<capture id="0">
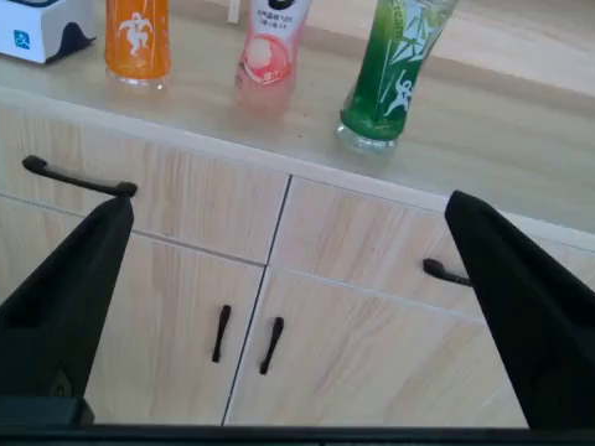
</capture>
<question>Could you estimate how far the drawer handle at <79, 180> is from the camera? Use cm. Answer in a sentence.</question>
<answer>I'd say 43.9 centimetres.</answer>
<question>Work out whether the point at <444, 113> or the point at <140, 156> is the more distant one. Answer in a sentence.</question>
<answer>The point at <444, 113> is further away.</answer>
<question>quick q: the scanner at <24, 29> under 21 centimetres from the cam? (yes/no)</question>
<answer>no</answer>
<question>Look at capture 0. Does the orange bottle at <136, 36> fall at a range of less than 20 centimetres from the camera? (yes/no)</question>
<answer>no</answer>
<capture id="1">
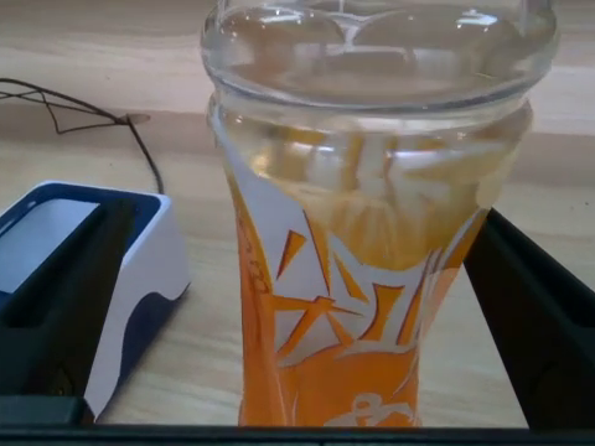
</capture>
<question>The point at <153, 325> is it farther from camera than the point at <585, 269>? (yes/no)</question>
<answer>no</answer>
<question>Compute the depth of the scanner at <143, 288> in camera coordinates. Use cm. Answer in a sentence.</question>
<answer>It's roughly 19.7 centimetres from the lens.</answer>
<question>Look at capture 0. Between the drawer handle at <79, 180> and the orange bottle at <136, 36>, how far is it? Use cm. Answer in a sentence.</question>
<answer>It comes to 17.1 centimetres.</answer>
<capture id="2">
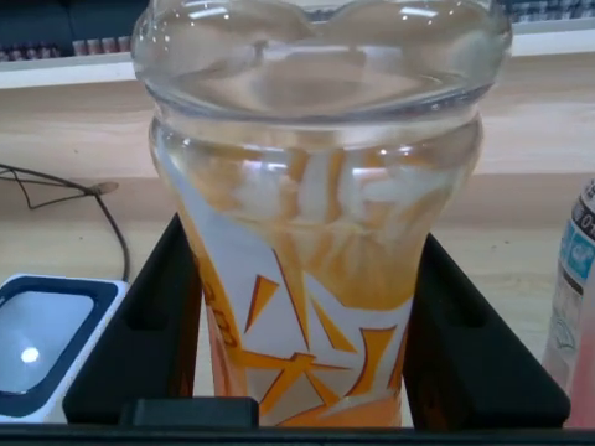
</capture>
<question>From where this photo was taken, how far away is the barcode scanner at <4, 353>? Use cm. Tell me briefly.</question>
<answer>Somewhere near 20.7 centimetres.</answer>
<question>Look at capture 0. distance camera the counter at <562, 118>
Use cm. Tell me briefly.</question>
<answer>Approximately 66.7 centimetres.</answer>
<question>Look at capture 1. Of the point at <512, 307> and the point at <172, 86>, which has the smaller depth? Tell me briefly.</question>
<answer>Going with the point at <512, 307>.</answer>
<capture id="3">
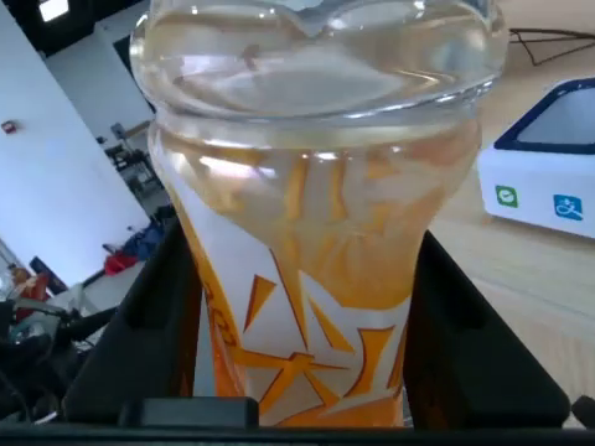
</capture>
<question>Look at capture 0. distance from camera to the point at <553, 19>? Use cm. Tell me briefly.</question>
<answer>73.1 centimetres, roughly.</answer>
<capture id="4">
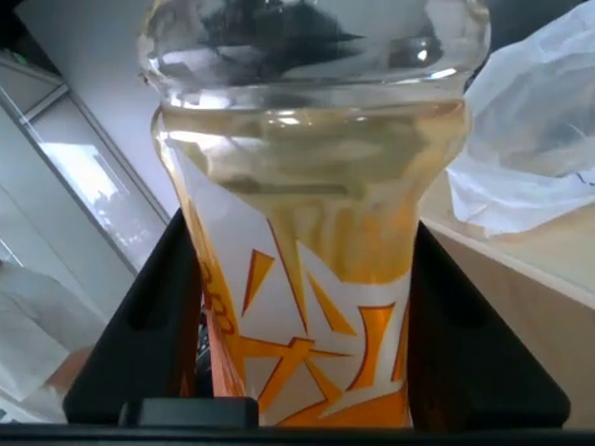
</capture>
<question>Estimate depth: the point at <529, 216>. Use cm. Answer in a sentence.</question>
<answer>That's 45.7 centimetres.</answer>
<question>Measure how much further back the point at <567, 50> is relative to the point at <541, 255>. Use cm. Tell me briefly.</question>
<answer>12.2 centimetres.</answer>
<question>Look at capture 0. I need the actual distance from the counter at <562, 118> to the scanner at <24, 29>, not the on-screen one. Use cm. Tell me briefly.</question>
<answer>Roughly 74.7 centimetres.</answer>
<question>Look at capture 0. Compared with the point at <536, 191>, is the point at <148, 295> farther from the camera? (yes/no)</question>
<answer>yes</answer>
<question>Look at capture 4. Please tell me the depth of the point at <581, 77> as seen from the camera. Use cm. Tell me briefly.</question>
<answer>57.5 centimetres, roughly.</answer>
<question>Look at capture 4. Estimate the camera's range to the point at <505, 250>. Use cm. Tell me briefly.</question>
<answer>About 46.3 centimetres.</answer>
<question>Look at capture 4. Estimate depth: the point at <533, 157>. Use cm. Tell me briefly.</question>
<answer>Around 58.9 centimetres.</answer>
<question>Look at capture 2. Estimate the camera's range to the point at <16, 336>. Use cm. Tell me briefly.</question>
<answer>About 21.7 centimetres.</answer>
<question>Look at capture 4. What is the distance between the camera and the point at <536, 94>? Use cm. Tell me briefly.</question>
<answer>Depth: 60.3 centimetres.</answer>
